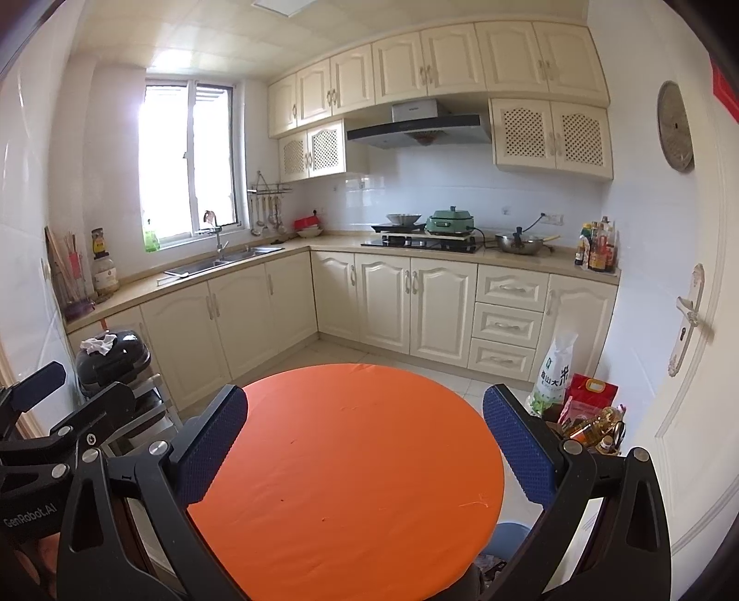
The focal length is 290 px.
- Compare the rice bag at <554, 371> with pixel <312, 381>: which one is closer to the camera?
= pixel <312, 381>
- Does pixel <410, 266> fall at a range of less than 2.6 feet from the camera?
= No.
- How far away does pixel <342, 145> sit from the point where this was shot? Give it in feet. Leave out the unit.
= 6.4
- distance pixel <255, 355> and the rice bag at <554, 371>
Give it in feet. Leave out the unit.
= 5.9
